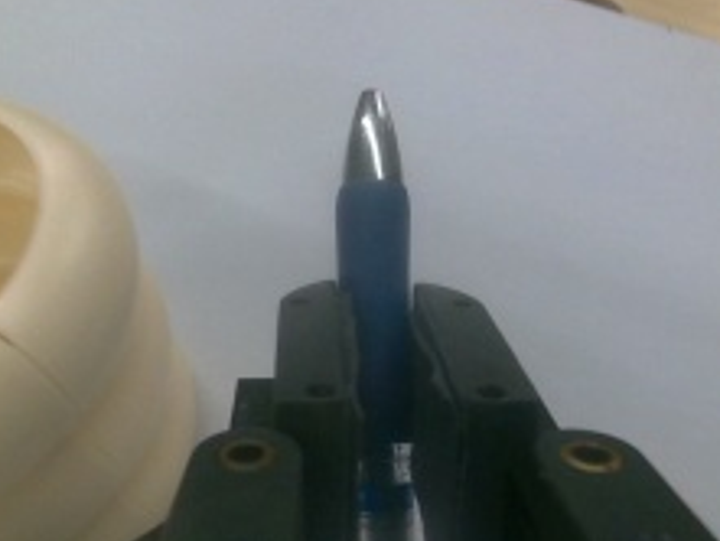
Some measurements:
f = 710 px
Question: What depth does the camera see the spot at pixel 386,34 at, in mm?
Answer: From the viewpoint of this photo, the spot at pixel 386,34 is 324 mm away.

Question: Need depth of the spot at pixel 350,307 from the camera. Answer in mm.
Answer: The distance from the camera to the spot at pixel 350,307 is 92 mm.

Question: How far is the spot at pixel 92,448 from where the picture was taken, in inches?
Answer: The spot at pixel 92,448 has a depth from the camera of 5.5 in.

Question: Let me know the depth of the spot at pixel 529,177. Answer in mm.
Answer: The spot at pixel 529,177 is at a depth of 269 mm.

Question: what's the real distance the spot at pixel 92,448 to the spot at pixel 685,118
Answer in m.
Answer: The segment joining the spot at pixel 92,448 and the spot at pixel 685,118 has a length of 0.254 m.

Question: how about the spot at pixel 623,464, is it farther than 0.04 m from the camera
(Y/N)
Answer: Y

